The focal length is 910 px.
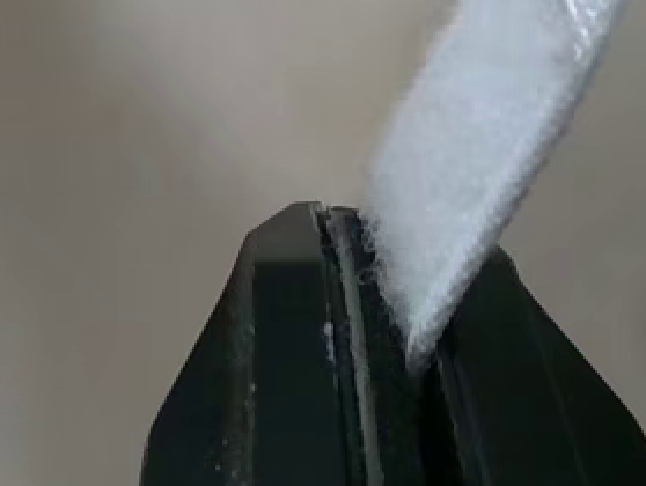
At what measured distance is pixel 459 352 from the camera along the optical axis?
6.6 centimetres

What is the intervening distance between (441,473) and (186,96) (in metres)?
0.13

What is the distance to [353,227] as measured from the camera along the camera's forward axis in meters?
0.08

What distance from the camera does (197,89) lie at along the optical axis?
175mm

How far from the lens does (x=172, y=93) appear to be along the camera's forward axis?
18.0 centimetres

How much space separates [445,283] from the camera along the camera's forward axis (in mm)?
68

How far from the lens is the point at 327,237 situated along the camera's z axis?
0.08 meters

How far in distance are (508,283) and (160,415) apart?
2.8 cm

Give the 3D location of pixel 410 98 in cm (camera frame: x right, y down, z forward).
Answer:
(0.8, -1.3, 8.0)

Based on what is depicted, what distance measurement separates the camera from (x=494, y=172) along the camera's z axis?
0.217 feet

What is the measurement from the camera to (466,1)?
0.249 feet

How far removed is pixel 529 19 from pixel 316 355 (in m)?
0.03

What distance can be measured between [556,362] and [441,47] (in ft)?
0.09

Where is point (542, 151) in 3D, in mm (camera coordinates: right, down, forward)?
(16, -7, 65)

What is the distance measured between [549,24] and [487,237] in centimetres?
1.6

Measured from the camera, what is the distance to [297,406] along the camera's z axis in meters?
0.06

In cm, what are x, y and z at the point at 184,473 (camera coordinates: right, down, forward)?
(-0.9, 1.5, 6.3)
